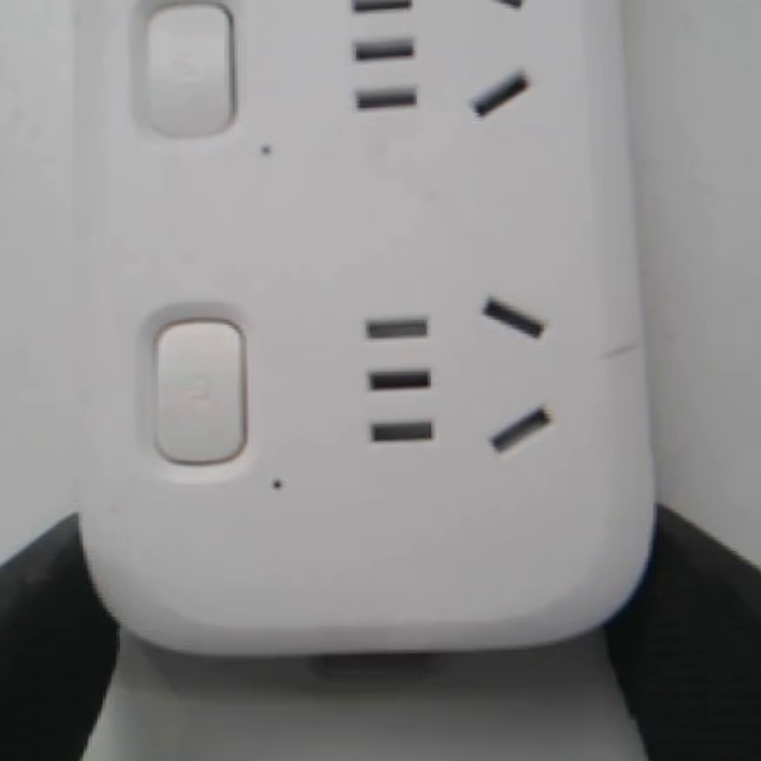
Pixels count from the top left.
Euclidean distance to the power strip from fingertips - 3.8 centimeters.
